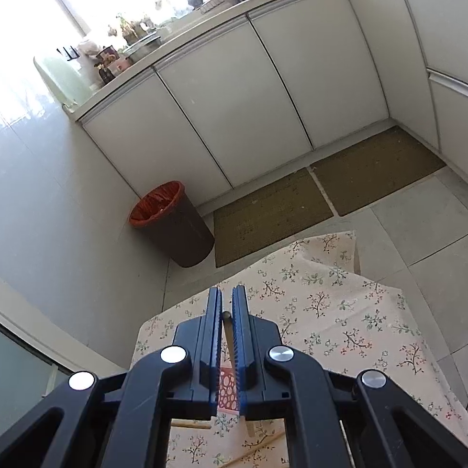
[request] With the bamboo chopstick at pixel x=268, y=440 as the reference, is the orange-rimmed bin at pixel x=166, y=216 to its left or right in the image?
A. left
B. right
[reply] A
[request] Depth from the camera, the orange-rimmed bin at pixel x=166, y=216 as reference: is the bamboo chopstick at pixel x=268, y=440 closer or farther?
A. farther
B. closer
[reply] B
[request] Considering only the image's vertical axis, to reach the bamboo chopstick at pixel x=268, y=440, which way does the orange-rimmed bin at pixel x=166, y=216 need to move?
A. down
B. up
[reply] A
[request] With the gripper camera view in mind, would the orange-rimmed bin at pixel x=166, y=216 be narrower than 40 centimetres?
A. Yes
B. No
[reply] A
